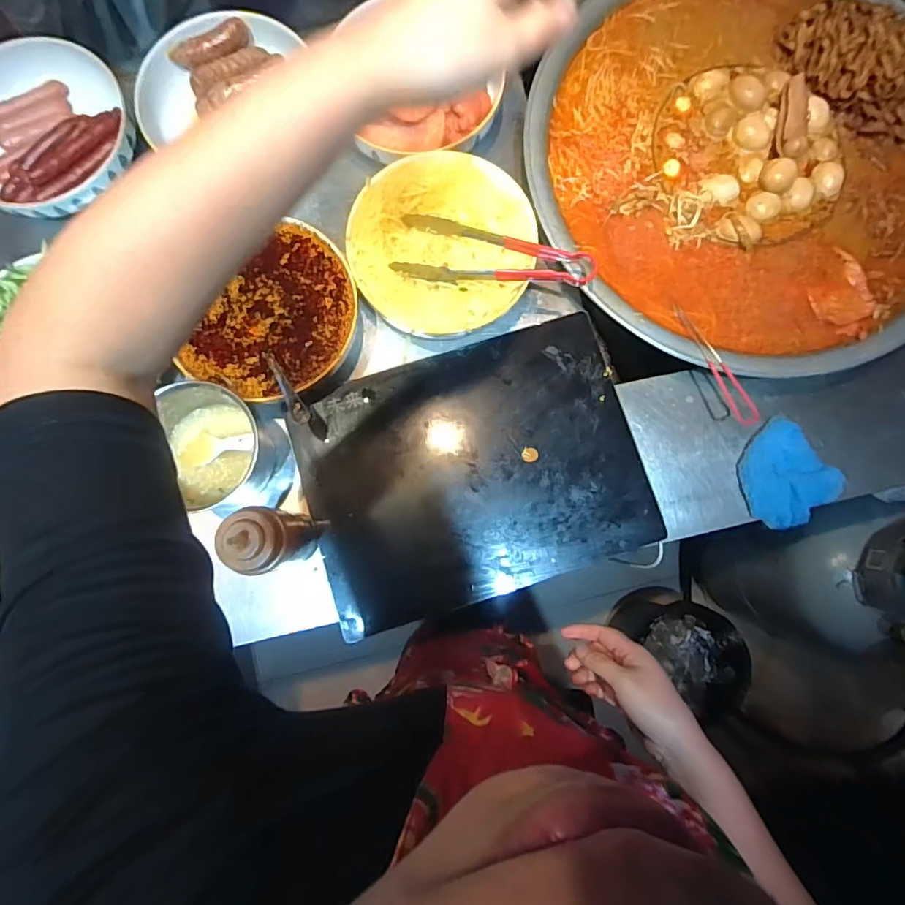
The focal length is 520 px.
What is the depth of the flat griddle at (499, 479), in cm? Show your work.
Opposite edges: (311, 518), (627, 419)
Physical span ≈ 40.3 cm
Span in pixels = sqrt((627 - 311)^2 + (518 - 419)^2) = 331 px
Depth = focal length * physical span / span in pixels = 520 * 40.3 / 331 = 63.3 cm
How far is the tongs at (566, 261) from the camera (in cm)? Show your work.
Opposite edges: (407, 226), (596, 264)
Physical span ≈ 23.0 cm
Span in pixels = sqrt((596 - 407)^2 + (264 - 226)^2) = 193 px
Depth = focal length * physical span / span in pixels = 520 * 23.0 / 193 = 62.0 cm
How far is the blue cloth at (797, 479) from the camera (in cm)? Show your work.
Opposite edges: (766, 423), (837, 500)
Physical span ≈ 13.0 cm
Span in pixels = sqrt((837 - 766)^2 + (500 - 423)^2) = 105 px
Depth = focal length * physical span / span in pixels = 520 * 13.0 / 105 = 64.4 cm
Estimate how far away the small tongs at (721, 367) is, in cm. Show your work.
Opposite edges: (674, 308), (756, 423)
Physical span ≈ 16.9 cm
Span in pixels = sqrt((756 - 674)^2 + (423 - 308)^2) = 141 px
Depth = focal length * physical span / span in pixels = 520 * 16.9 / 141 = 62.3 cm
